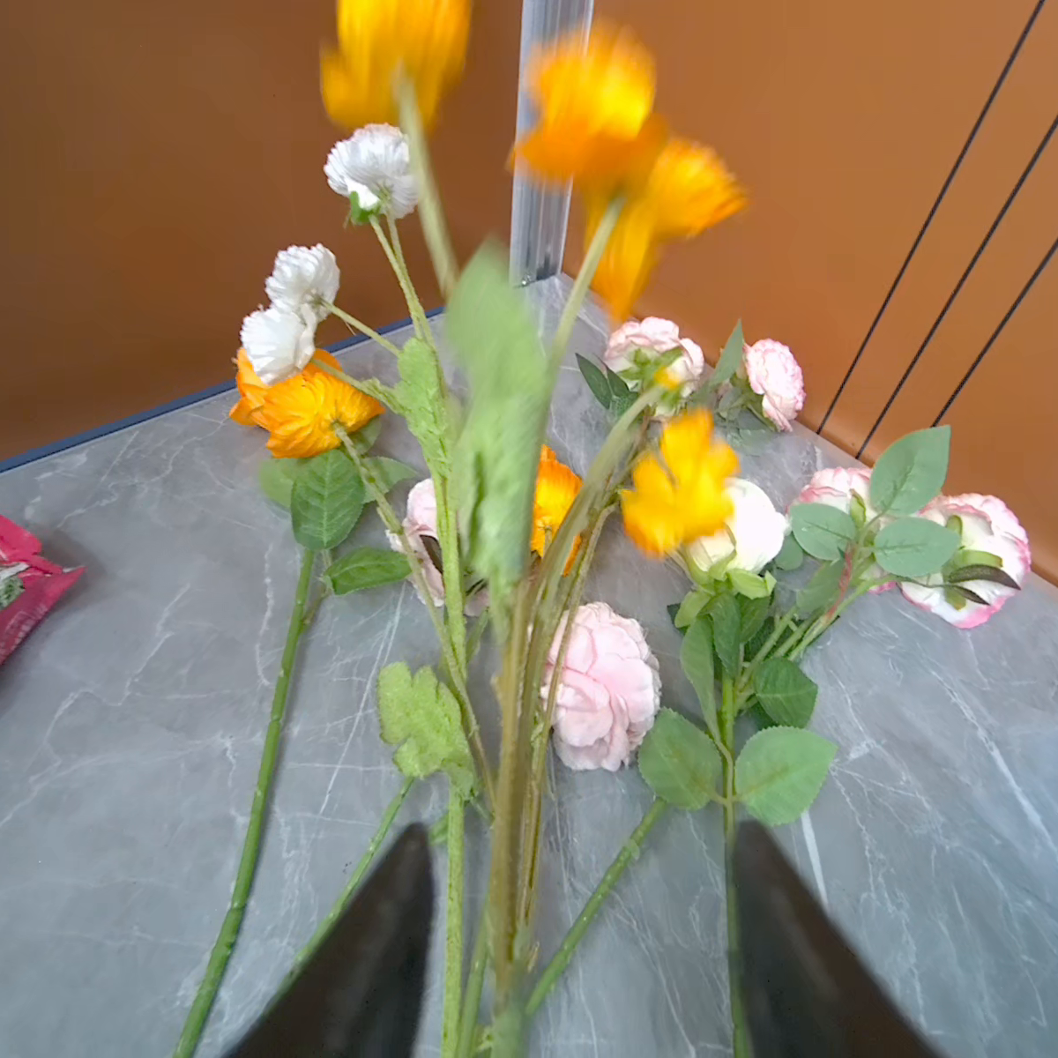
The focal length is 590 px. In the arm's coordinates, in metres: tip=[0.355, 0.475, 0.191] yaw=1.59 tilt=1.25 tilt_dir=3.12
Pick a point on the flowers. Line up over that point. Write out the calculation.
Flowers: at (602, 681)
Going straight down, the gripper lands at: (510, 1010)
Offset right in the image ≈ 0.032 m
Offset up in the image ≈ 0.107 m
Image right, in the arm's axes = (cos(yaw), sin(yaw)) = (cos(1.59), sin(1.59)) = (-0.019, 1.000)
Image up, in the arm's axes = (-sin(yaw), cos(yaw)) = (-1.000, -0.019)
Move = offset right * image right + offset up * image up = 0.032 * (-0.019, 1.000) + 0.107 * (-1.000, -0.019) = (-0.108, 0.030) m
New position = tip + move = (0.355, 0.475) + (-0.108, 0.030) = (0.247, 0.505) m
Length of the move = sqrt((-0.108)^2 + 0.030^2) = 0.112 m
Lined up before moving (within 0.02 m)? 0.112 >= 0.02, so no
